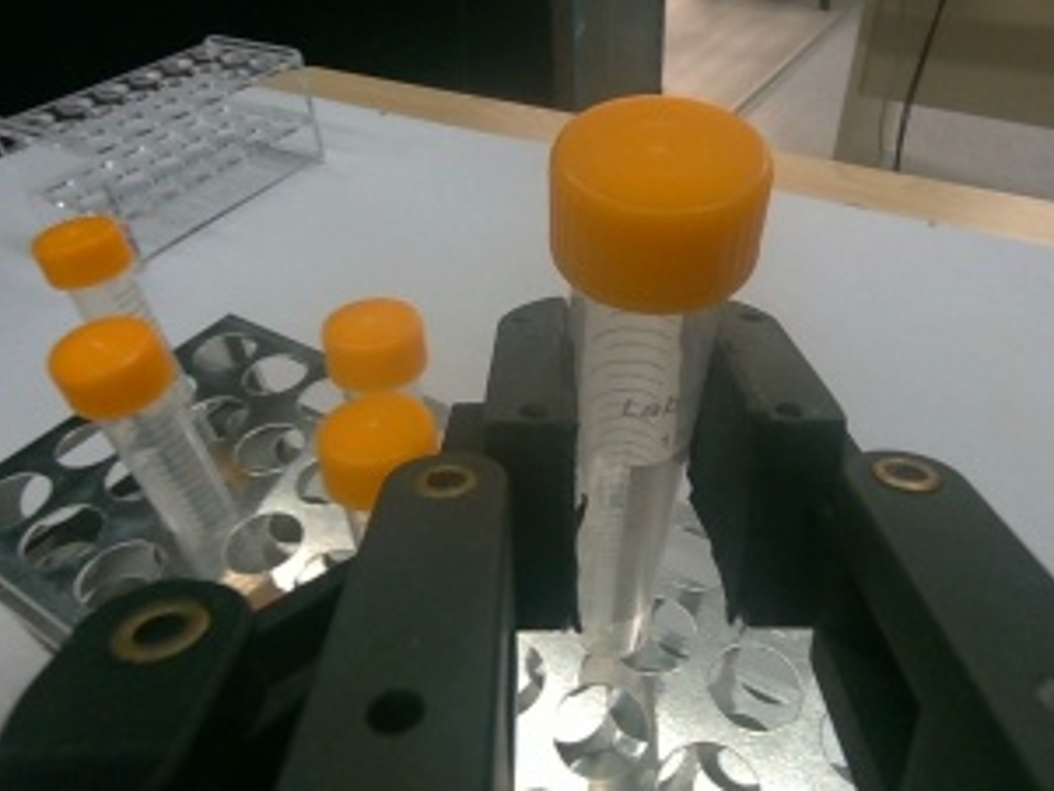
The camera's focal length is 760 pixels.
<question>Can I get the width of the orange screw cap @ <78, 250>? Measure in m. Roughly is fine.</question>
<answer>0.02 m</answer>
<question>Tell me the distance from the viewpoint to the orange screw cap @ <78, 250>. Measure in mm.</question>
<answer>191 mm</answer>
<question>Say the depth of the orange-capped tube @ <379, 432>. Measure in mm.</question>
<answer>131 mm</answer>
